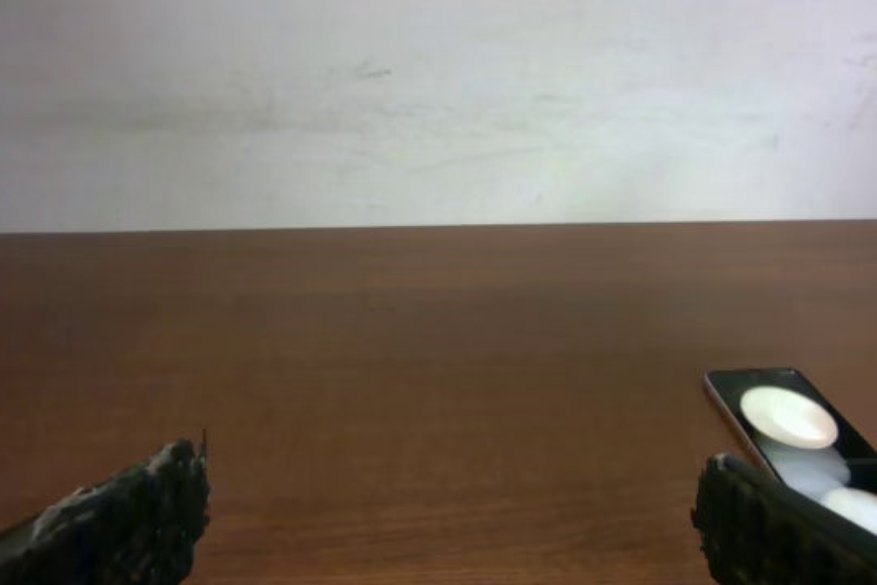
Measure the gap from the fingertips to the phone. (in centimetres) From the fingertips, the distance to the phone comes to 32.0 cm.
